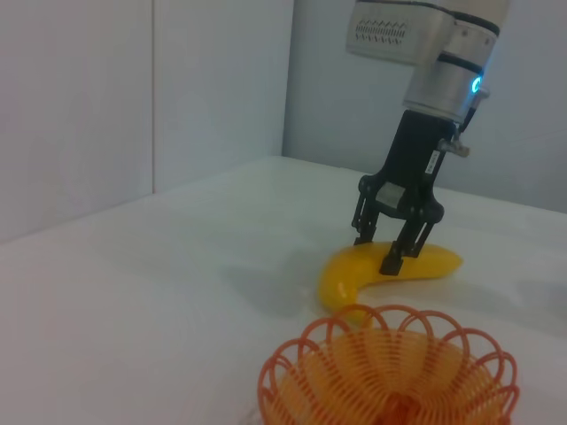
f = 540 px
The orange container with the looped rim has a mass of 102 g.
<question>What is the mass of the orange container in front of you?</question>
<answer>102 g</answer>
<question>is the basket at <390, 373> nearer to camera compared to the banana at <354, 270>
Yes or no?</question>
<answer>yes</answer>
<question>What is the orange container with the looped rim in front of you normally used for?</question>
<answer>It is normally used for holding things such as fruit or bread.</answer>
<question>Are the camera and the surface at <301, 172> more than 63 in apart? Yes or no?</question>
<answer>no</answer>
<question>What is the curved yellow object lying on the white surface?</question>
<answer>A banana</answer>
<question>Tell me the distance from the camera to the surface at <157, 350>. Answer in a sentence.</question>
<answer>The surface at <157, 350> sits about 15 in away.</answer>
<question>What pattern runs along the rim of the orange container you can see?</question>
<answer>A row of overlapping open loops</answer>
